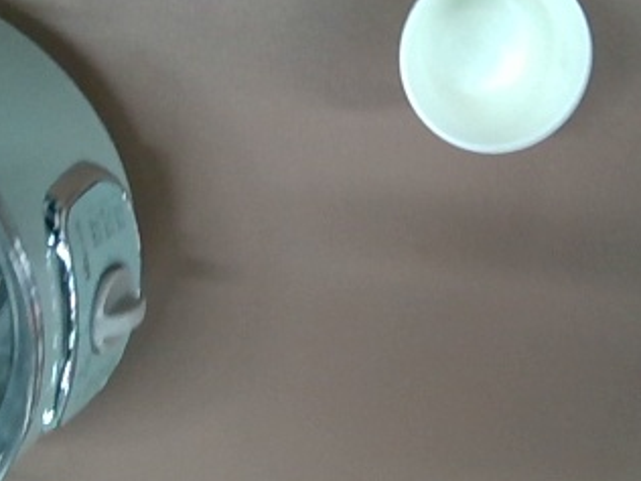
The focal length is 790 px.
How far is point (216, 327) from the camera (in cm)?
45.2
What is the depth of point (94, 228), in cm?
34.1
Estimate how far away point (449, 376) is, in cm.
45.8
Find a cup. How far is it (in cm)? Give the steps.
Location: (495, 47)
Endpoints: (400, 55), (591, 55)
Size in the image = 591 − 400 = 191 px
True size ≈ 7.7 cm
Distance = focal length × true size / size in the image = 790 × 7.7 / 191 = 31.8 cm
